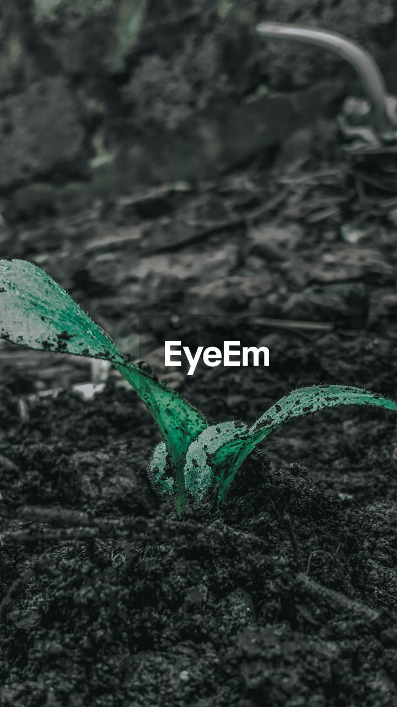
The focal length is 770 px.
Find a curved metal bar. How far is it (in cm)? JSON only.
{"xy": [345, 53], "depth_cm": 45.8}
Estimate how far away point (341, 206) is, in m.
0.424
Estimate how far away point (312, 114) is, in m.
0.518
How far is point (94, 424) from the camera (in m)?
0.269
